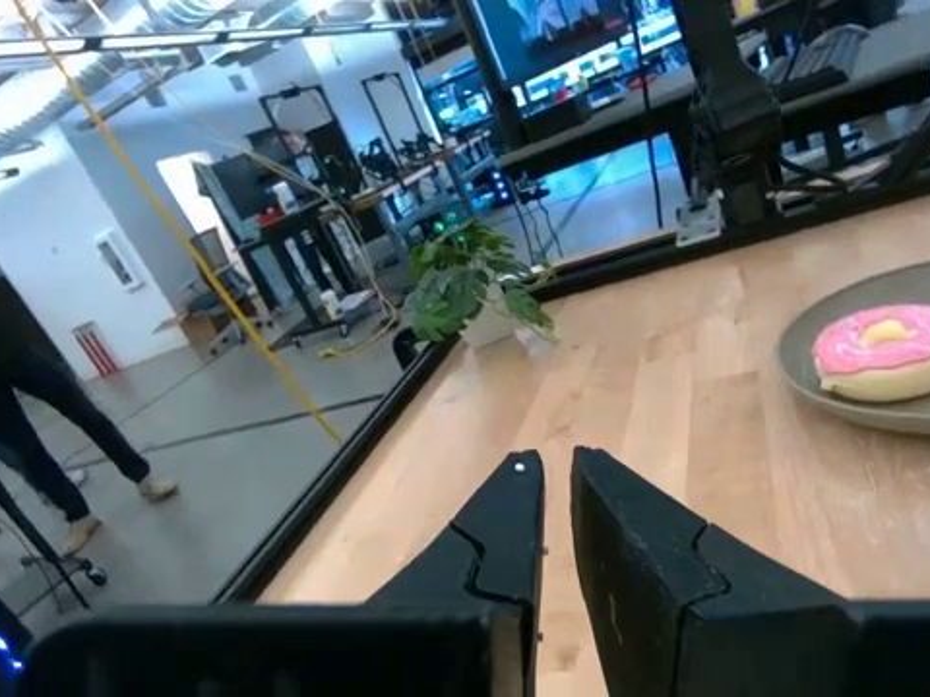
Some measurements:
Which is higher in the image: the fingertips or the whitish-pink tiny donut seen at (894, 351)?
the whitish-pink tiny donut seen at (894, 351)
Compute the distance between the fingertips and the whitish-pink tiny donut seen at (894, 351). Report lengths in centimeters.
34.5 cm
